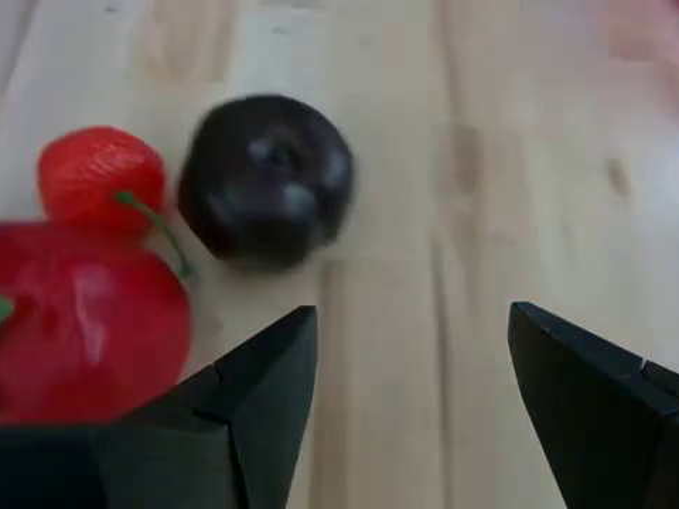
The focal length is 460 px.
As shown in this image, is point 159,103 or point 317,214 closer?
point 317,214

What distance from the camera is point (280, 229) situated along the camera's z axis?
13.2cm

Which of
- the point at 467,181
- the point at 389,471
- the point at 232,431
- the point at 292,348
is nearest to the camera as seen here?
the point at 232,431

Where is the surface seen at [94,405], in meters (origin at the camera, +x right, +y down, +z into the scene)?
(-0.056, 0.034, 0.110)

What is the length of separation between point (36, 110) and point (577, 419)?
221 mm

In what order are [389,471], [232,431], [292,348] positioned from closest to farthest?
[232,431] → [292,348] → [389,471]

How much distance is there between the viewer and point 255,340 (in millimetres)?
88

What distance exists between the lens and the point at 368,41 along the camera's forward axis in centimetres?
21.5

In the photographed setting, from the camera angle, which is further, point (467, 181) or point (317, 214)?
point (467, 181)

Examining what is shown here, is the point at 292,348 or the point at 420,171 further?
the point at 420,171

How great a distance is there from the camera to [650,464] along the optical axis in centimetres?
5.7

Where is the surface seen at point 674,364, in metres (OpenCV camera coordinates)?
(0.126, 0.041, 0.162)

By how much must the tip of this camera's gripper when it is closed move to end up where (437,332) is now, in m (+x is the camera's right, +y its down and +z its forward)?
(0.016, 0.011, 0.058)

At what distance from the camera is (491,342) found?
16.5 centimetres

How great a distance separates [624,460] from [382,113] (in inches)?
6.56

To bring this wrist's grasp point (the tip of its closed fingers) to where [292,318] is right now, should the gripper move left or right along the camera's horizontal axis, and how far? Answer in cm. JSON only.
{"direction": "left", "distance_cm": 3.0}

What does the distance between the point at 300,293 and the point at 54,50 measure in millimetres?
154

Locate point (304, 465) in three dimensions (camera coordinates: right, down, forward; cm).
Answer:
(-1.1, 6.8, 15.0)

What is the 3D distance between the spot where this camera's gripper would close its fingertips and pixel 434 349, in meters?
0.060

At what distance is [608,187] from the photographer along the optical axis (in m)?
0.189

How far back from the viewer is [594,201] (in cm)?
18.7

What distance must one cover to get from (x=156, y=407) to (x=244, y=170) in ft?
0.262

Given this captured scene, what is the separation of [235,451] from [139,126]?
16.8cm

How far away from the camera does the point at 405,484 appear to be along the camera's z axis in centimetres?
14.8

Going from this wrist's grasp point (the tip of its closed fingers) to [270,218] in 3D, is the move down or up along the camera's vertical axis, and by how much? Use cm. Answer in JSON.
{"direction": "up", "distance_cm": 2.8}

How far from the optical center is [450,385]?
0.159m
